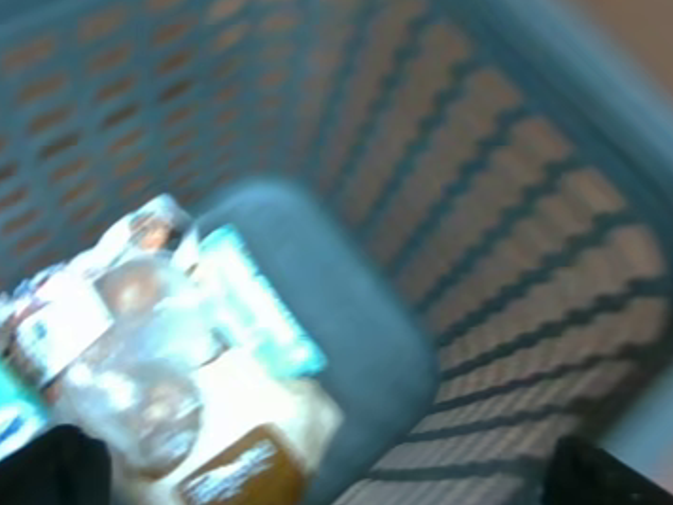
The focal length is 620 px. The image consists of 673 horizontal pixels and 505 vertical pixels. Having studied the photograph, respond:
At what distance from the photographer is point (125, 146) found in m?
0.357

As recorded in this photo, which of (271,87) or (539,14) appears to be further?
(271,87)

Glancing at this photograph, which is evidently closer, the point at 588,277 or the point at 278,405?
the point at 588,277

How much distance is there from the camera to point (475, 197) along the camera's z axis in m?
0.355

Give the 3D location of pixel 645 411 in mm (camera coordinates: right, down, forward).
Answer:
(101, 52, 202)

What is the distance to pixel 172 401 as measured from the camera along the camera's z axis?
14.58 inches

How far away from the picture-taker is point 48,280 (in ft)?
1.276

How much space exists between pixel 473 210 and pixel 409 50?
9.9 centimetres

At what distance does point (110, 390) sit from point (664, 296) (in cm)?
30.6

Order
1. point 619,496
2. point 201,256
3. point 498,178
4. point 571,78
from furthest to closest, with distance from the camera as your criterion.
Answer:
point 201,256
point 498,178
point 571,78
point 619,496

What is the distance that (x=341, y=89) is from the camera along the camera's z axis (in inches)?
15.35

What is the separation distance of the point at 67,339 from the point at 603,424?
307mm

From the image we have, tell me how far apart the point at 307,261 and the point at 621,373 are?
270mm

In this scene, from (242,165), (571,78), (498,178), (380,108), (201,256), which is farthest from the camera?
(242,165)

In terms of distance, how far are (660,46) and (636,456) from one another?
1.619 feet

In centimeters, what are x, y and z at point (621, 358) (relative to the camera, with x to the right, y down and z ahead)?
(12.3, 4.6, 26.8)

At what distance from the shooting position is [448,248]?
15.59 inches

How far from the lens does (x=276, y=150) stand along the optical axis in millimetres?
458

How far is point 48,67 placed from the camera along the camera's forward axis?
0.909ft

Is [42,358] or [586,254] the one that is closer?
[586,254]

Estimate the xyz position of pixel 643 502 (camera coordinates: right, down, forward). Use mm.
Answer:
(36, 29, 72)

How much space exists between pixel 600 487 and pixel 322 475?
13.95 inches

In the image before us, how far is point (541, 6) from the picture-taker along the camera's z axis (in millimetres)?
267
